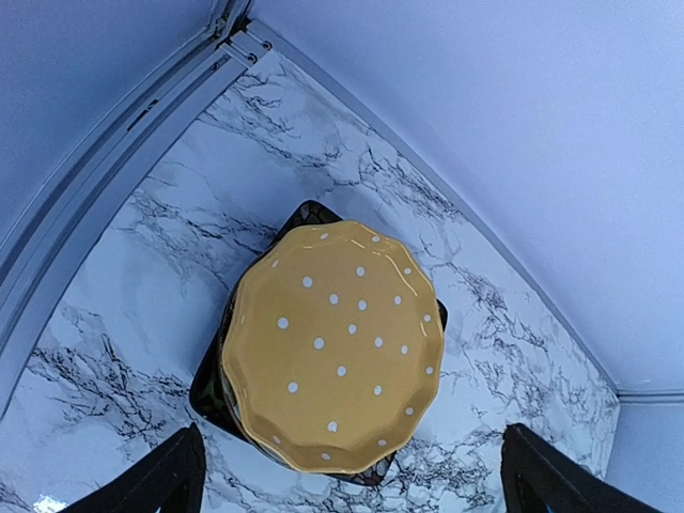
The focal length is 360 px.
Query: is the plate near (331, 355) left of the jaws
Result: yes
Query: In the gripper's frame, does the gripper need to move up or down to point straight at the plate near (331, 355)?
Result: down
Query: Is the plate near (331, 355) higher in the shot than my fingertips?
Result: yes
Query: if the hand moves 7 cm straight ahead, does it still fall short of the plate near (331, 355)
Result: yes
